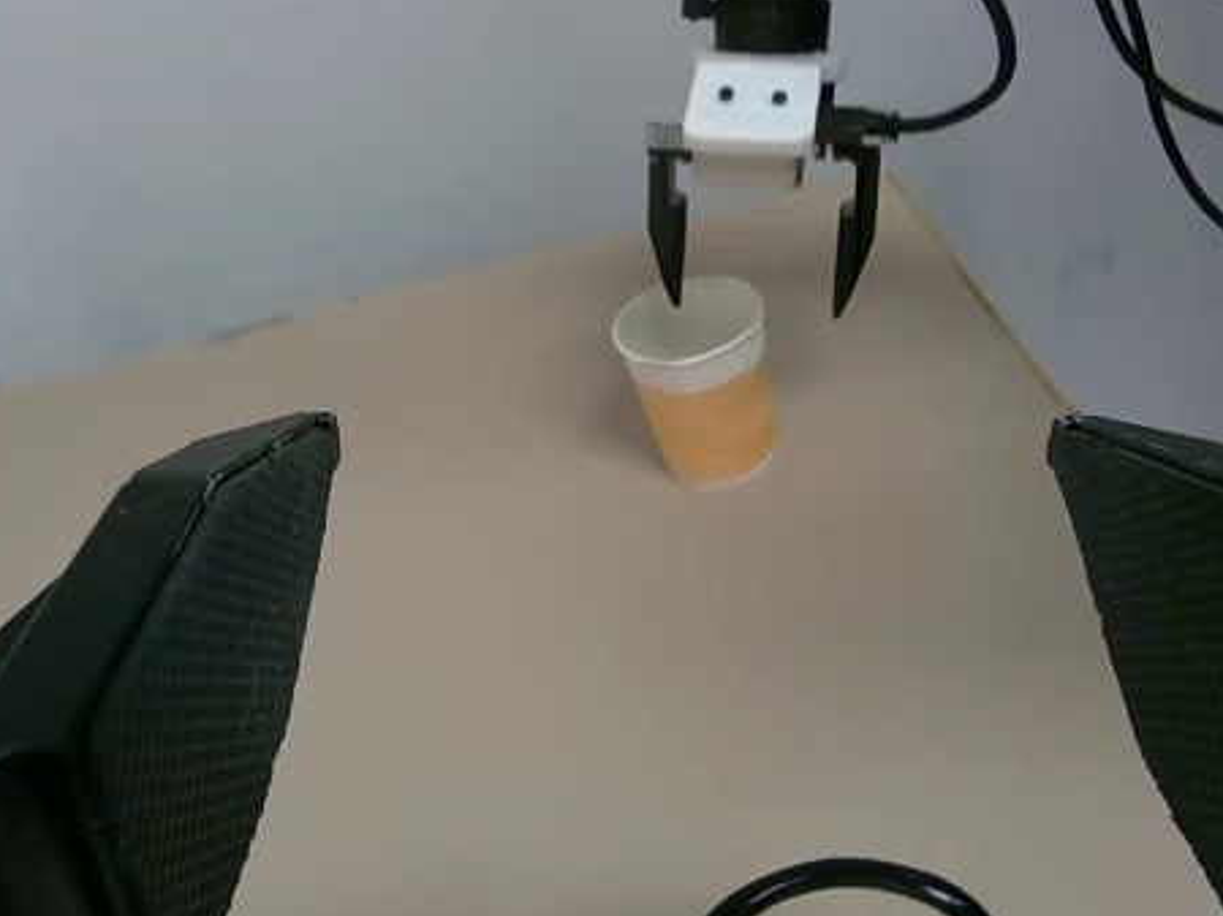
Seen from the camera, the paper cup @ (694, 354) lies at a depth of 19.5 in.
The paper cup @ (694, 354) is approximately 2.2 in in width.
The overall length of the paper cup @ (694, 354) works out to 3.6 in.
